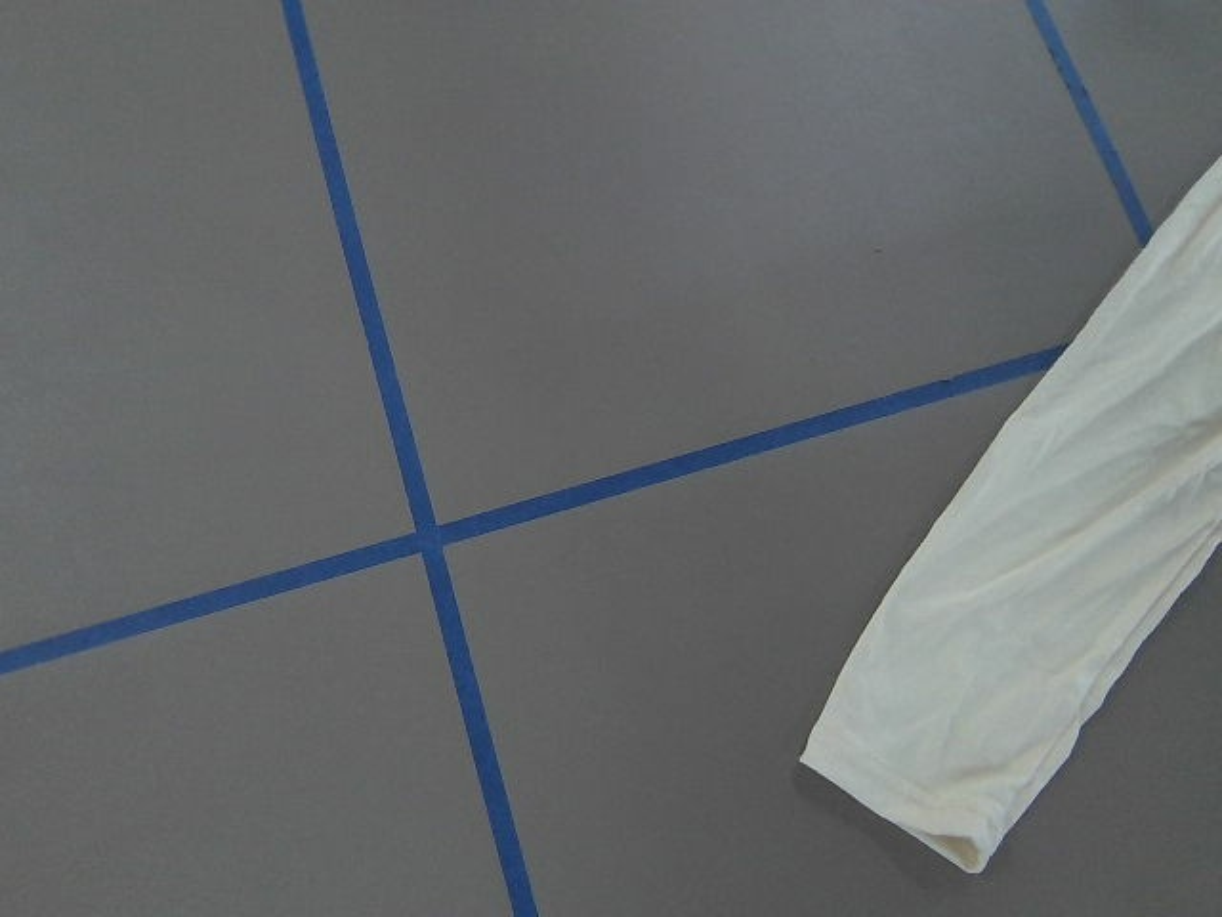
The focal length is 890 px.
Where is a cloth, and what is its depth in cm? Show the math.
Pixel: (1083, 520)
Edge pixels: (991, 447), (1185, 585)
Apparent span = √((1185 − 991)² + (585 − 447)²) = 238 px
Physical span ≈ 11.0 cm
Distance = focal length × physical span ÷ apparent span = 890 × 11.0 ÷ 238 = 41.1 cm
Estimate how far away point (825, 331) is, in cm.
43.4
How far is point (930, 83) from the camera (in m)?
0.48
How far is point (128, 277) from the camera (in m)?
0.41
